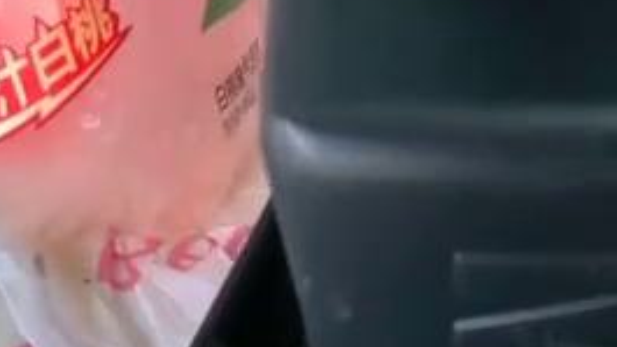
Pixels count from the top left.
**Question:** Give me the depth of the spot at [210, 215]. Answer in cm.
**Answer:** 15.6

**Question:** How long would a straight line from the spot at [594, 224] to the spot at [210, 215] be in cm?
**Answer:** 11.7

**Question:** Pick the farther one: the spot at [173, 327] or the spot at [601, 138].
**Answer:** spot at [173, 327]

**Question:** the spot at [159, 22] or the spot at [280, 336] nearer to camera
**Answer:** spot at [280, 336]

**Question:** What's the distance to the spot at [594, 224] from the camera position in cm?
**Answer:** 4.4

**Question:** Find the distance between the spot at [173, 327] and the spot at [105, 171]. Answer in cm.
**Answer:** 3.2

